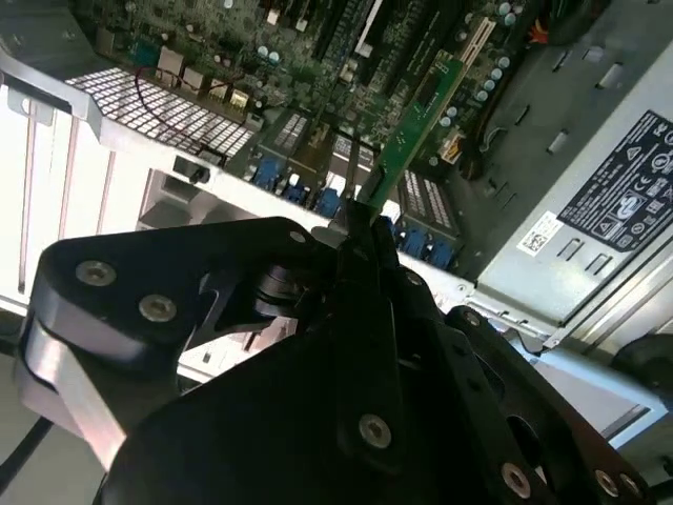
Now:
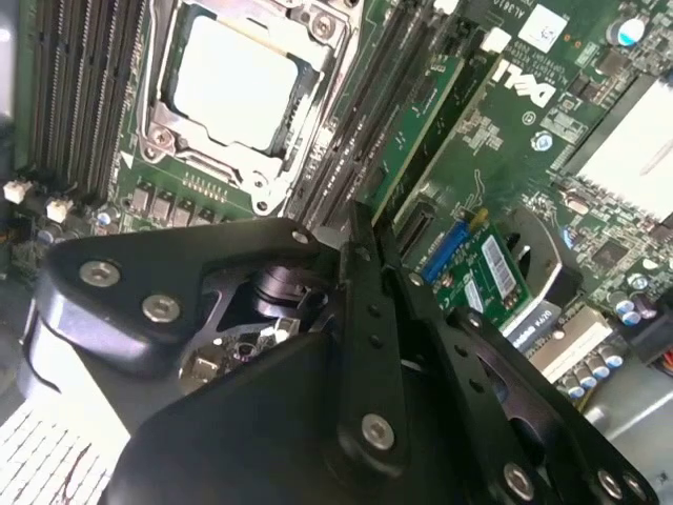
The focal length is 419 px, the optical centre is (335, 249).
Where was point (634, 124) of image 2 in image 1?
out of view
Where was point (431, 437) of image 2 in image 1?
on the gripper
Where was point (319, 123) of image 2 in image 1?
out of view
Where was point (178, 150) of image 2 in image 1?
out of view
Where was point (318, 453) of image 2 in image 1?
on the gripper
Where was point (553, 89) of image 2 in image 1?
out of view
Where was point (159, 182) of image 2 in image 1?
out of view
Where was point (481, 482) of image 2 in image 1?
on the gripper
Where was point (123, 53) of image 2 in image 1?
out of view
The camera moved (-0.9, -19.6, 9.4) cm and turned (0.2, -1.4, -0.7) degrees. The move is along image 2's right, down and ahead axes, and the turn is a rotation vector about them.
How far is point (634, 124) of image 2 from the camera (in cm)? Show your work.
Same point in image 1: out of view, so can't triangulate
Depth by eye ≈ 15.2 cm
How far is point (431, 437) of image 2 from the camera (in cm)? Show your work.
Same point in image 1: it moves with the camera, so can't triangulate
Depth by eye ≈ 7.7 cm
